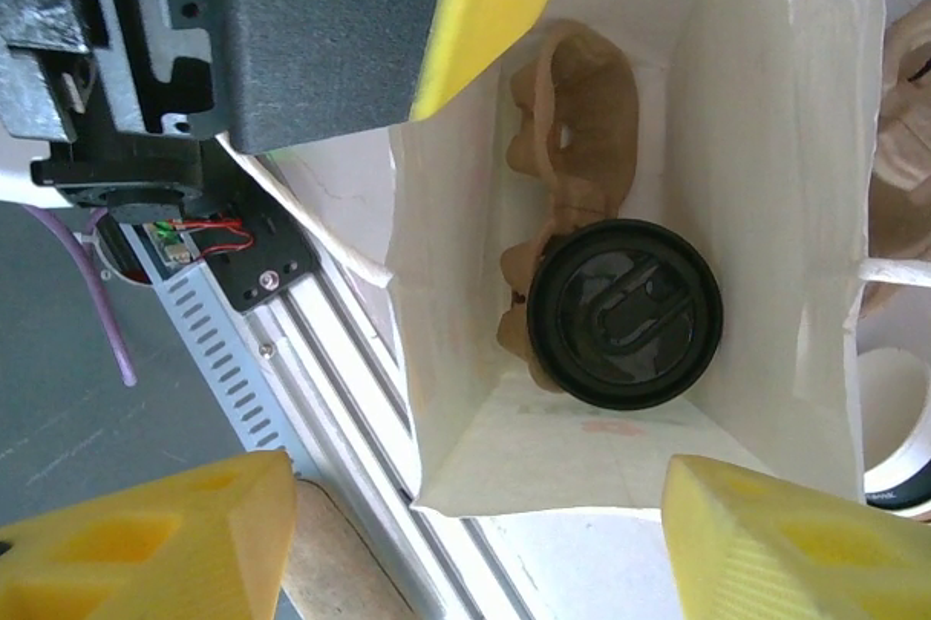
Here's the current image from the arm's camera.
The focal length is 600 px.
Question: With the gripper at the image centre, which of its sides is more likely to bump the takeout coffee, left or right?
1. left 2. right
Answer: 2

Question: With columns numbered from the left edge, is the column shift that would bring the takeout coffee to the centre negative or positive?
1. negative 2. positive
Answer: 1

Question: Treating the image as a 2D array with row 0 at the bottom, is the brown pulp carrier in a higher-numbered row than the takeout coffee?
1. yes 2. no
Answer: 1

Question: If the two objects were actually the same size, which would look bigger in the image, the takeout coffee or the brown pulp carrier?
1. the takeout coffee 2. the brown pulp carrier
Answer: 1

